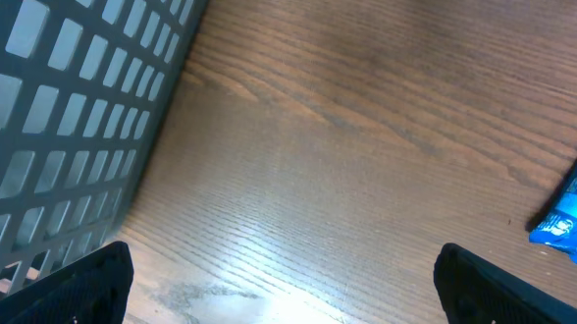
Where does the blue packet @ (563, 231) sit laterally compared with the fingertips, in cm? 23.8 to the right
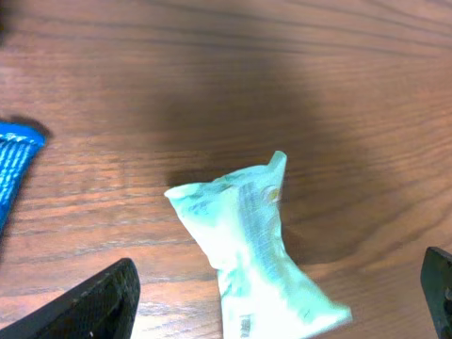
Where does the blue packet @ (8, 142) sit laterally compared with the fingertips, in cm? 15.6 to the left
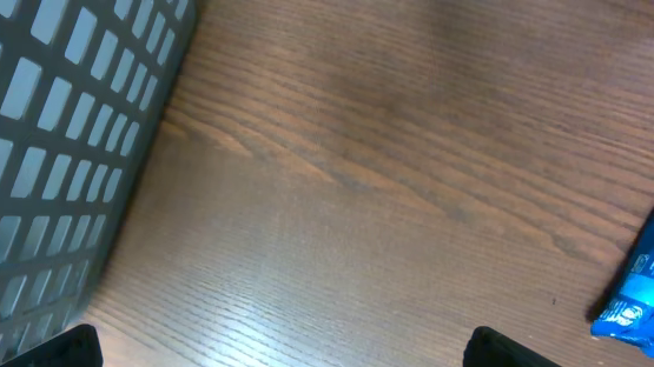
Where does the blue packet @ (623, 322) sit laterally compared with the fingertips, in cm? 24.2 to the right
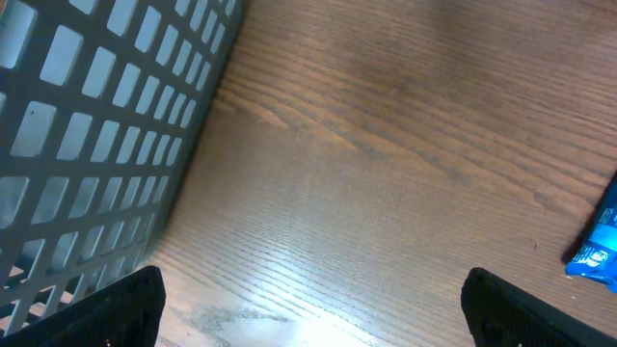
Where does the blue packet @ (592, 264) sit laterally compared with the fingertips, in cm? 24.2 to the right
